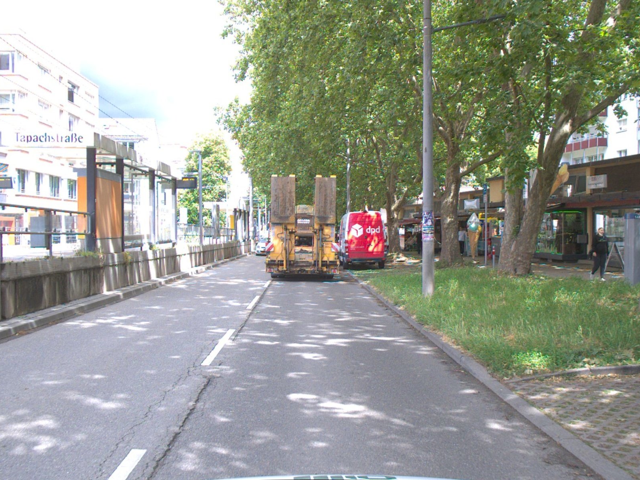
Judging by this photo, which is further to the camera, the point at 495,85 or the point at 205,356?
the point at 495,85

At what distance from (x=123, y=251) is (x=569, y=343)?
12.1 metres

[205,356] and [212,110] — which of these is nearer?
[205,356]

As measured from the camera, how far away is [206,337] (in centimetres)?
992

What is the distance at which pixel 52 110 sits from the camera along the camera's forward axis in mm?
53551

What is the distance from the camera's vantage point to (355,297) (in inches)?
656

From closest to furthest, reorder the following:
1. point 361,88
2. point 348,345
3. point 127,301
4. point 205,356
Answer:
1. point 205,356
2. point 348,345
3. point 127,301
4. point 361,88

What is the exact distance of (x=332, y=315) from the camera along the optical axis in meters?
12.9

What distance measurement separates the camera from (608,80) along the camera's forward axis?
15.6 meters

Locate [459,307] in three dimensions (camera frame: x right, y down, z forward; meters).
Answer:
(2.38, 1.08, 11.03)

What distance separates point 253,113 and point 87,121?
32.9 metres

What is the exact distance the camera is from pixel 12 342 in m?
8.95

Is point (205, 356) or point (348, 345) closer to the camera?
point (205, 356)

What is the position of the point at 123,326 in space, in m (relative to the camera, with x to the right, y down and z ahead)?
(-3.31, 1.38, 10.82)

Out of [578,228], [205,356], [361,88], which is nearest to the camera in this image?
[205,356]

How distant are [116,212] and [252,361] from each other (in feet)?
30.5

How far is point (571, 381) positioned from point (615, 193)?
18.7m

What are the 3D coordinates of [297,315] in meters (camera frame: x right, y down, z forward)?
(-0.46, 1.43, 12.82)

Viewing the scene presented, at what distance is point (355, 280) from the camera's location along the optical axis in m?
23.3

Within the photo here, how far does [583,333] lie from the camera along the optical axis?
8.36 m

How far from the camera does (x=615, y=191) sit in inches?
948

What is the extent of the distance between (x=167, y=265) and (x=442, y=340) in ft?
46.9

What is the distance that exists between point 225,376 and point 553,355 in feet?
12.3
